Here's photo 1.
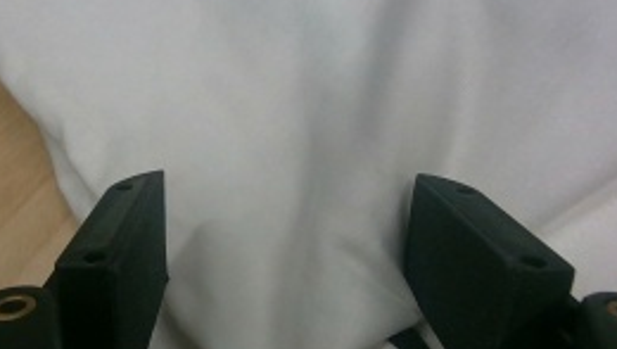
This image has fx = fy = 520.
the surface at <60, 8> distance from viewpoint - 154 millimetres
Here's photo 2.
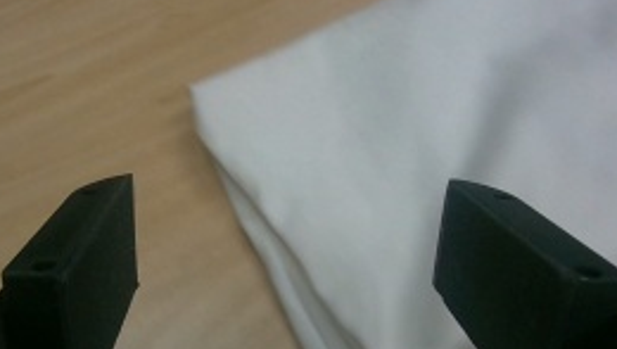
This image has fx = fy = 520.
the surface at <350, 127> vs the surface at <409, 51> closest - The surface at <350, 127>
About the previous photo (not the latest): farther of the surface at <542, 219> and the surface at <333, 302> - The surface at <542, 219>
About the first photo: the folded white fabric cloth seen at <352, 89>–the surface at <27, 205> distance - 88 millimetres
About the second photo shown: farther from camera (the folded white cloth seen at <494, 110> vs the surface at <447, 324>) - The folded white cloth seen at <494, 110>
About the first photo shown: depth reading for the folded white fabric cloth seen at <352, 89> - 132 millimetres
